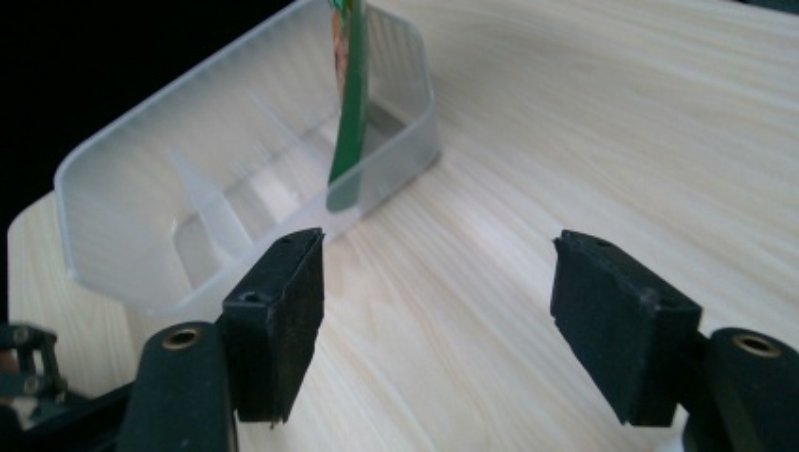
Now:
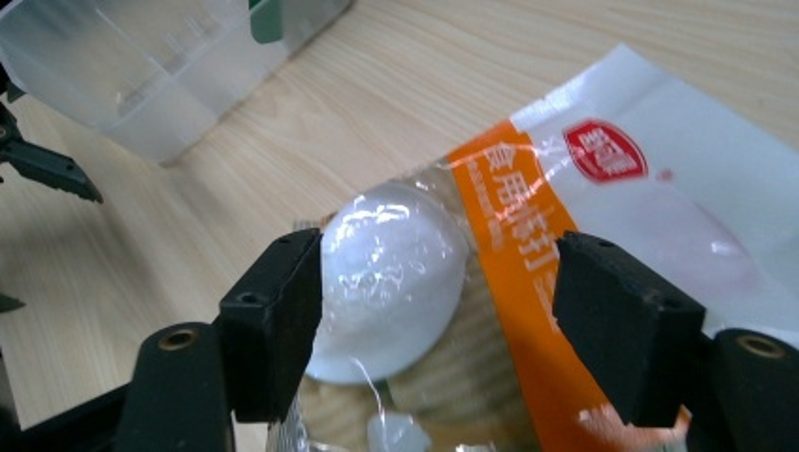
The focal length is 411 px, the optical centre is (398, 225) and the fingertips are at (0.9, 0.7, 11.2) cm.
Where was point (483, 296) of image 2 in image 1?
out of view
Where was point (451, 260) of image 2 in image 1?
out of view
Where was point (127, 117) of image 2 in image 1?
[189, 298]
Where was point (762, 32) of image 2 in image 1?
out of view
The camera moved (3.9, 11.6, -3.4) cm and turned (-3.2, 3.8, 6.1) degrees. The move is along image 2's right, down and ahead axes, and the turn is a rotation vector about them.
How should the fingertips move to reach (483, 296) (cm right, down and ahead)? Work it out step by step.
Same point in image 1: out of view, so can't triangulate
Estimated depth ≈ 14.8 cm
Right of the camera = (x - centre x) × depth / focal length = (483 - 398) × 14.8 / 411 = 3.1 cm
Down from the camera = (y - centre y) × depth / focal length = (296 - 225) × 14.8 / 411 = 2.6 cm
Offset = (right, down, depth) - fingertips = (3.1, 2.6, 14.8) - (0.9, 0.7, 11.2) = (2.2, 1.9, 3.6) cm
Between the fingers? no
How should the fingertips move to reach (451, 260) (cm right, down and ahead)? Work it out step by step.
Same point in image 1: out of view, so can't triangulate
Estimated depth ≈ 16.5 cm
Right of the camera = (x - centre x) × depth / focal length = (451 - 398) × 16.5 / 411 = 2.1 cm
Down from the camera = (y - centre y) × depth / focal length = (260 - 225) × 16.5 / 411 = 1.4 cm
Offset = (right, down, depth) - fingertips = (2.1, 1.4, 16.5) - (0.9, 0.7, 11.2) = (1.2, 0.7, 5.3) cm
Between the fingers? no
